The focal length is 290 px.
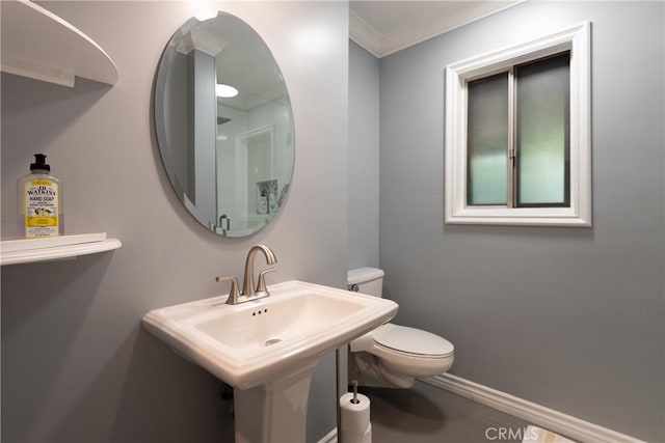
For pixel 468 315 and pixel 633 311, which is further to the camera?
pixel 468 315

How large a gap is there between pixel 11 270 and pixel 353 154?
1744 millimetres

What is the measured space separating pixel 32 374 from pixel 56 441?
0.18 m

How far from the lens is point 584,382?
58.1 inches

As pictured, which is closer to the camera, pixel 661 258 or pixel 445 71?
pixel 661 258

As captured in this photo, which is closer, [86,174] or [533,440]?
[86,174]

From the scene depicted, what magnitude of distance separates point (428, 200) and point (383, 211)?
0.36 m

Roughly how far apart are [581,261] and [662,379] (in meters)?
0.56

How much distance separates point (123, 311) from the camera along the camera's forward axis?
31.2 inches

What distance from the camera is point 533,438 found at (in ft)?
4.84

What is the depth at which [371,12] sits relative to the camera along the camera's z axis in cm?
186

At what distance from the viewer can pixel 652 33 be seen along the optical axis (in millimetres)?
1304

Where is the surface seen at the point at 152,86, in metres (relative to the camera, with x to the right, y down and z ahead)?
(-0.52, -0.39, 0.84)

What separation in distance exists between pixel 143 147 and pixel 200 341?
1.83ft

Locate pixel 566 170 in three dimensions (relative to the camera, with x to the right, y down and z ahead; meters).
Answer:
(1.28, -0.28, 1.61)

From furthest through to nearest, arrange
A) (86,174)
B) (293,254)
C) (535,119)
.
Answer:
(535,119), (293,254), (86,174)

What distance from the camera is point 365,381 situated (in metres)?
1.74

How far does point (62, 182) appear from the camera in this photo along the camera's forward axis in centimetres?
70

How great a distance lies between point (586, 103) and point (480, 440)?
1756mm

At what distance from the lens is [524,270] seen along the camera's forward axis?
1.64 meters

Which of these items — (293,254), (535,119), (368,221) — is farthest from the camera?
(368,221)

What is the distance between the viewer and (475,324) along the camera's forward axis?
1.82 meters

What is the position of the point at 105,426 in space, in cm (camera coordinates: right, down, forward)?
(-59, 54, 77)
